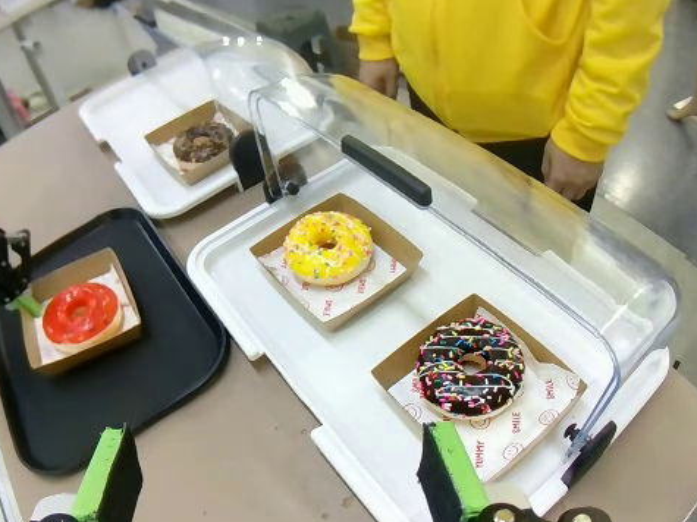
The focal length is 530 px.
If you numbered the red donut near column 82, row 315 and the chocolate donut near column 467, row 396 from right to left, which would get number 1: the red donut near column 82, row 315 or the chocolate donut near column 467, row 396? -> the chocolate donut
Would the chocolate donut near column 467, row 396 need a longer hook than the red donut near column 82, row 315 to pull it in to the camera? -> no
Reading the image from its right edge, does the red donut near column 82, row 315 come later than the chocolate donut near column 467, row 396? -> yes
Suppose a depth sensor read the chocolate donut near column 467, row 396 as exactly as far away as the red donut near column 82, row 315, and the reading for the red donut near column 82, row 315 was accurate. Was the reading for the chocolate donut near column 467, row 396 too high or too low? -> too high
